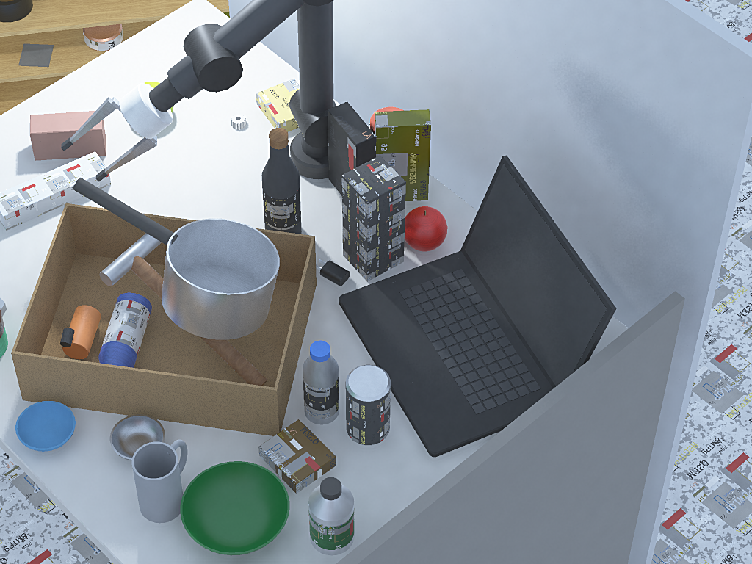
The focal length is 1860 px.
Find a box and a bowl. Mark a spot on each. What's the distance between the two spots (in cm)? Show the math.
Box: at (373, 217), depth ≈ 287.3 cm
Bowl: at (135, 434), depth ≈ 279.2 cm
Offset in the image plane ≈ 48.6 cm
Depth offset = 287.3 − 279.2 = 8.1 cm
Straight-line distance = √(offset in the image plane² + depth offset²) = √(48.6² + 8.1²) = 49.3 cm
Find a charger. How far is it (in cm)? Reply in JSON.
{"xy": [333, 272], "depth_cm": 297.2}
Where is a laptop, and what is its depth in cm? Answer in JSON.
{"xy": [483, 321], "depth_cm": 292.1}
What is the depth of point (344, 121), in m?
2.98
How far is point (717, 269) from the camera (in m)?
2.81
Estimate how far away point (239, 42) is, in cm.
282.8
